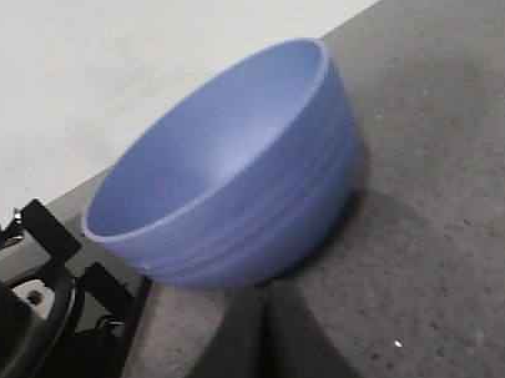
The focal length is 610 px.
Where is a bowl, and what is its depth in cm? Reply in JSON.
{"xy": [232, 189], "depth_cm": 23.0}
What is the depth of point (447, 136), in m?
0.306
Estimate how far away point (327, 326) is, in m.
0.250
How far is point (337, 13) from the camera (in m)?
0.562
